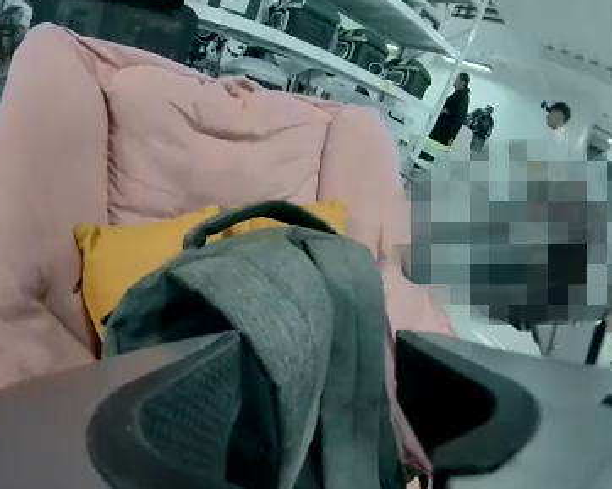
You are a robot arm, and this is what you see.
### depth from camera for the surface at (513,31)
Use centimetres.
The surface at (513,31) sits about 195.7 cm away.

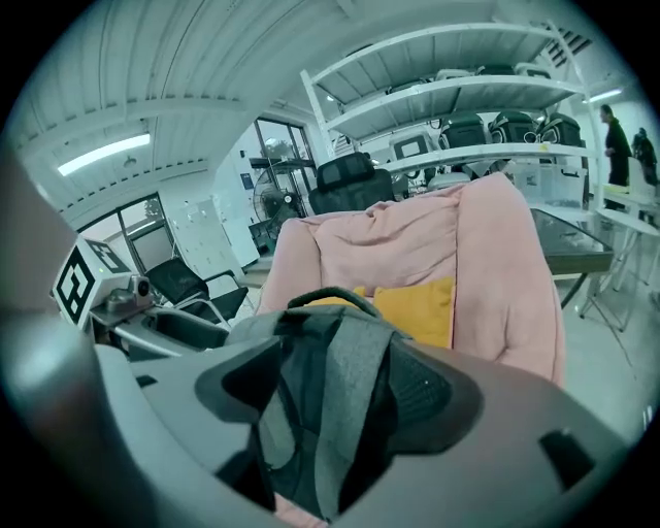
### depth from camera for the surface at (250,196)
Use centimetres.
The surface at (250,196) sits about 381.7 cm away.

